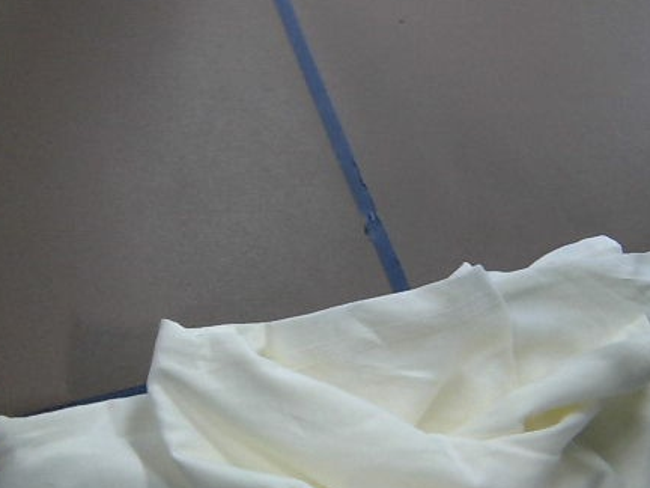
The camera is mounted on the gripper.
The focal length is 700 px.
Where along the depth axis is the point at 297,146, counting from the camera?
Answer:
35.7 centimeters
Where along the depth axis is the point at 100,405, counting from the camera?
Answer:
24.6 centimeters
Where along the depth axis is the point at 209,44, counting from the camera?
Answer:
37.0 centimeters
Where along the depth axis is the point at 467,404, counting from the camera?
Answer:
29.3 centimeters
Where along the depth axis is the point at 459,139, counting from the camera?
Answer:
40.1 centimeters
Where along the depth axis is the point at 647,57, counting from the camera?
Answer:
51.0 centimeters
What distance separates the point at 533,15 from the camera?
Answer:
48.3 centimeters
